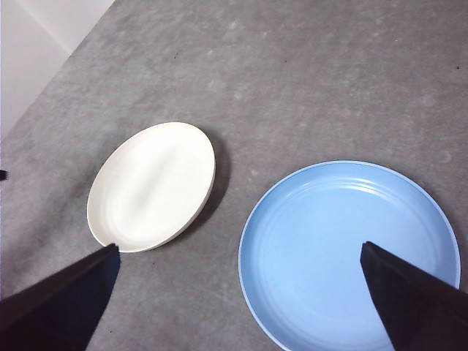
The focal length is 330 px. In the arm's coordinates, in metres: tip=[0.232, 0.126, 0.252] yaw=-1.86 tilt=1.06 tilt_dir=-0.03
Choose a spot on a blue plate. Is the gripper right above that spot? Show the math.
Blue plate: at (308, 228)
Going straight down, the gripper lands at: (346, 350)
Gap right in the image ≈ -0.017 m
Gap up in the image ≈ 0.115 m
Image right, in the arm's axes = (cos(yaw), sin(yaw)) = (cos(-1.86), sin(-1.86)) = (-0.285, -0.958)
Image up, in the arm's axes = (-sin(yaw), cos(yaw)) = (0.958, -0.285)
Move = gap right · image right + gap up · image up = -0.017 · (-0.285, -0.958) + 0.115 · (0.958, -0.285) = (0.115, -0.016) m
Goal = tip + move = (0.232, 0.126) + (0.115, -0.016) = (0.347, 0.110) m
Length of the move = √(0.115² + (-0.016)²) = 0.116 m
Lined up (within 0.02 m)? 0.116 ≥ 0.02, so no
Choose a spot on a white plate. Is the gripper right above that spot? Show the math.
White plate: at (151, 188)
Going straight down, the gripper lands at: (346, 350)
Gap right in the image ≈ -0.225 m
Gap up in the image ≈ 0.209 m
Image right, in the arm's axes = (cos(yaw), sin(yaw)) = (cos(-1.86), sin(-1.86)) = (-0.285, -0.958)
Image up, in the arm's axes = (-sin(yaw), cos(yaw)) = (0.958, -0.285)
Move = gap right · image right + gap up · image up = -0.225 · (-0.285, -0.958) + 0.209 · (0.958, -0.285) = (0.264, 0.156) m
Goal = tip + move = (0.232, 0.126) + (0.264, 0.156) = (0.496, 0.282) m
Length of the move = √(0.264² + 0.156²) = 0.307 m
Lined up (within 0.02 m)? 0.307 ≥ 0.02, so no
